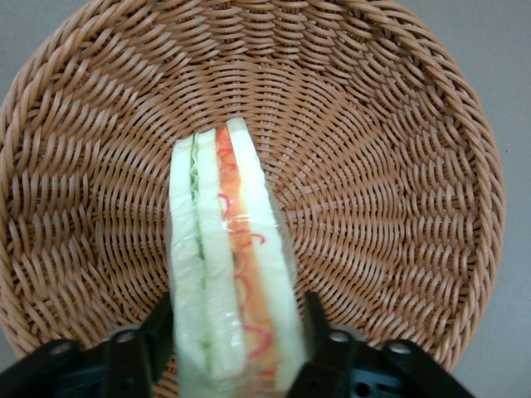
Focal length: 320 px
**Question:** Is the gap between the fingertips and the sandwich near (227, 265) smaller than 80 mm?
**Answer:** Yes

